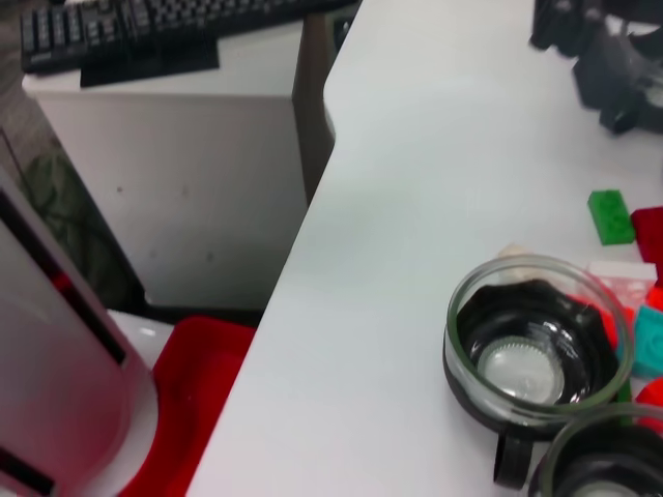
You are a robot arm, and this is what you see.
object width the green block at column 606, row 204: 2 centimetres.
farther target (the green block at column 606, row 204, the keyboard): The keyboard.
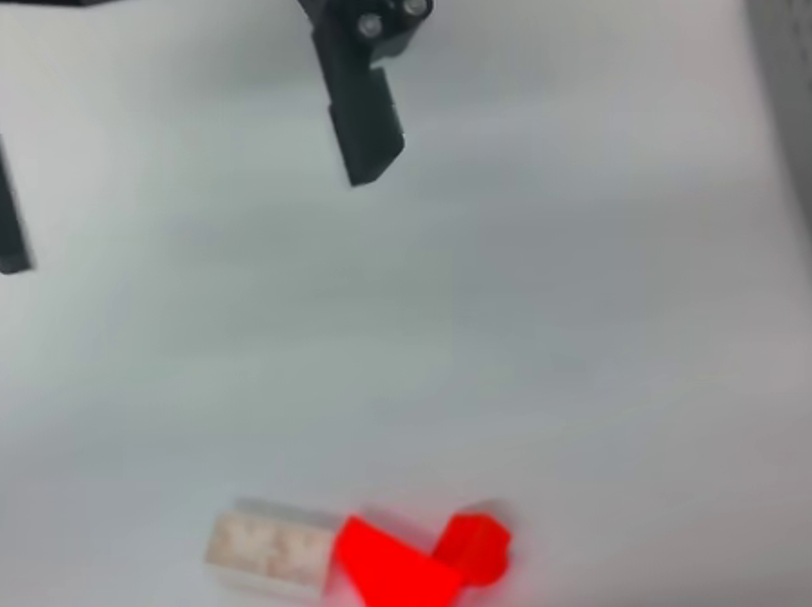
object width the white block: 2 centimetres.
